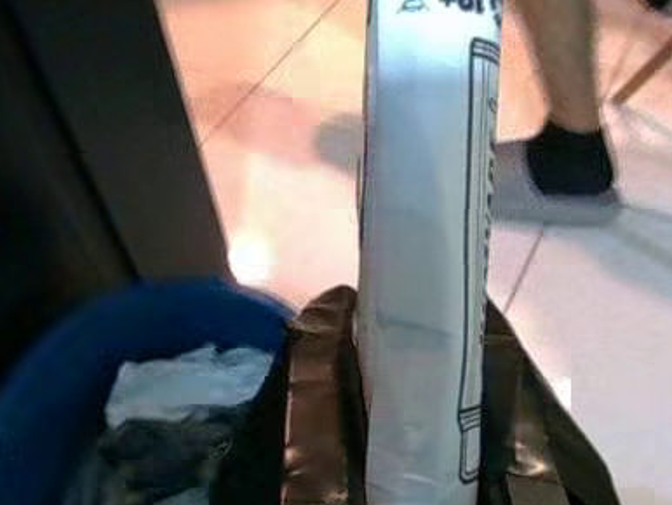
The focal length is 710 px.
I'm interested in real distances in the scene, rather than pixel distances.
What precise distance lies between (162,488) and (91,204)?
28.3cm

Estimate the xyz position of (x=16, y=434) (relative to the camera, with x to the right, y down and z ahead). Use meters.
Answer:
(-0.254, 0.144, 0.558)

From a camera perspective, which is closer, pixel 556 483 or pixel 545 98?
pixel 556 483

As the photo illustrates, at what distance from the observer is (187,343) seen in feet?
2.061

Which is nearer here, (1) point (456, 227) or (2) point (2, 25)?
(1) point (456, 227)

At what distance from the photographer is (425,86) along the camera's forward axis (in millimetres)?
64

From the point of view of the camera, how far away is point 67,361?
598 mm

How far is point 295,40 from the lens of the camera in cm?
119.4

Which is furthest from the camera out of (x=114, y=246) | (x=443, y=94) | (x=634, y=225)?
(x=634, y=225)

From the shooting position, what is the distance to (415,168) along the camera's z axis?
65 mm

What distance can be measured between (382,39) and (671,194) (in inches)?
38.34

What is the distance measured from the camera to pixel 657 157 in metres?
0.976

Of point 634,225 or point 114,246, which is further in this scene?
point 634,225

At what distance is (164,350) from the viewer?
2.061 feet

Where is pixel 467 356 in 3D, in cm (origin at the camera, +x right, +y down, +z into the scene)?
(1.2, 0.9, 6.5)

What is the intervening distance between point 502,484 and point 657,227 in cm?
92.9

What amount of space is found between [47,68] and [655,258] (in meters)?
0.720

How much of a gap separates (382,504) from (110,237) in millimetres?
706

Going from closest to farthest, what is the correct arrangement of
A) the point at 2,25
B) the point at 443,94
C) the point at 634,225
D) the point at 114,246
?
the point at 443,94 → the point at 2,25 → the point at 114,246 → the point at 634,225

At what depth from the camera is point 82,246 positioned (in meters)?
0.695

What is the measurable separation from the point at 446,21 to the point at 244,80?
1.118m

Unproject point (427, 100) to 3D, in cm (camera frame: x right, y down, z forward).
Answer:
(0.8, -1.4, 6.4)

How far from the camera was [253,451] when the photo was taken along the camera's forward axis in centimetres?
6.9
